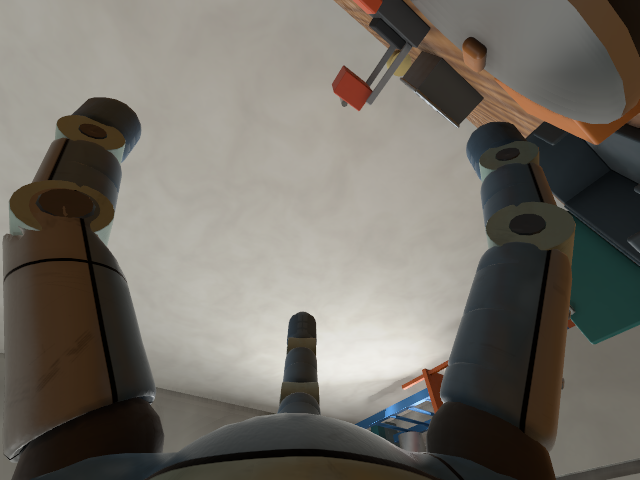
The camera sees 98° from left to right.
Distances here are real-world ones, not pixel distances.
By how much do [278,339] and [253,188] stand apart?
1787 millimetres

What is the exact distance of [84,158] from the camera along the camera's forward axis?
74 millimetres

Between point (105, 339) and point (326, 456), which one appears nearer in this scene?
point (326, 456)

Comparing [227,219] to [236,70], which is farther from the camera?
[227,219]

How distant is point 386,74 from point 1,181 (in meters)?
2.522

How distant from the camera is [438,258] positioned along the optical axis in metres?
2.257

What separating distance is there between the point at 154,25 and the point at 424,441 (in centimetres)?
509.2

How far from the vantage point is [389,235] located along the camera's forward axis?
6.887 ft

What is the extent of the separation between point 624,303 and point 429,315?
2714 mm

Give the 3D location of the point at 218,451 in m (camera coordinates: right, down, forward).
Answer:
(-0.010, 0.021, 0.027)

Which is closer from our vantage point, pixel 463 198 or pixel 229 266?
pixel 463 198

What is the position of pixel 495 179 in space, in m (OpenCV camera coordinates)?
(0.054, -0.018, 0.085)

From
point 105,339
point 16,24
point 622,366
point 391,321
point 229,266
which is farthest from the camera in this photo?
point 391,321

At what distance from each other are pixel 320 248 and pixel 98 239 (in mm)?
2109

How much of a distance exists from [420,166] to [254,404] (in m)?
3.924

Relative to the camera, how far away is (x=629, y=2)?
0.148 feet

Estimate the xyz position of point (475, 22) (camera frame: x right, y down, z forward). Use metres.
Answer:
(0.041, -0.058, 0.074)

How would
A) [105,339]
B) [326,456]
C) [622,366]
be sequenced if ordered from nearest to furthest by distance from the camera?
1. [326,456]
2. [105,339]
3. [622,366]

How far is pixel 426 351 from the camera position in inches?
124.47

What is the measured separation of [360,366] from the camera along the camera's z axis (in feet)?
11.005

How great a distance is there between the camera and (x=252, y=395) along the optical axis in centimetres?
381.2

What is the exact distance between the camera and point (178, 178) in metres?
1.780

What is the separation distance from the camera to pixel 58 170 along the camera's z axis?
0.224 feet
